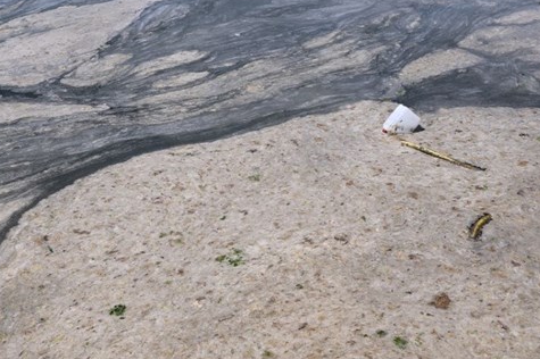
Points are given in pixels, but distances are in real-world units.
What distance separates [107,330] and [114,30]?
3.32 m

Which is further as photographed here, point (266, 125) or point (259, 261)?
point (266, 125)

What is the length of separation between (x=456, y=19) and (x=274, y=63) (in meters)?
1.60

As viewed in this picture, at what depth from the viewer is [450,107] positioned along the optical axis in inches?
175

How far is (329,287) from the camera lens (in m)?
2.99

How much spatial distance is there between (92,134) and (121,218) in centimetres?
97

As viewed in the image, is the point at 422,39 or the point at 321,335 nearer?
the point at 321,335

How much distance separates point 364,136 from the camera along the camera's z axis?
13.4 ft

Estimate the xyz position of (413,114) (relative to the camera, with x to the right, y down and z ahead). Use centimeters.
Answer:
(78, -36, 410)

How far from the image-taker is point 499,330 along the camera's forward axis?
280 centimetres

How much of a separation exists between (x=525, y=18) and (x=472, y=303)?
3.52 metres

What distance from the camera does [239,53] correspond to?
17.2 feet

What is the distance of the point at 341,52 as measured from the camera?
206 inches

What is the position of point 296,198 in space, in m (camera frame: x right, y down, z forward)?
(0.12, 0.09, 3.53)

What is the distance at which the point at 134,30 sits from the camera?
5637 mm

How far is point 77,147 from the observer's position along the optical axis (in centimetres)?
414

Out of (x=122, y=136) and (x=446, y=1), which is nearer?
(x=122, y=136)

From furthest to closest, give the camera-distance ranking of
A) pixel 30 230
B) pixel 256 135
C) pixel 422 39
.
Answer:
pixel 422 39 > pixel 256 135 > pixel 30 230

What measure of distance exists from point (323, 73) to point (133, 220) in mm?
2017

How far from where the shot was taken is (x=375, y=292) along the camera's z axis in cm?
297

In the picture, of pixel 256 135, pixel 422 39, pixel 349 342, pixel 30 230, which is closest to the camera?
pixel 349 342

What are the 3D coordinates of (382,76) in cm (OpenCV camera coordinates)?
(73, -67, 490)
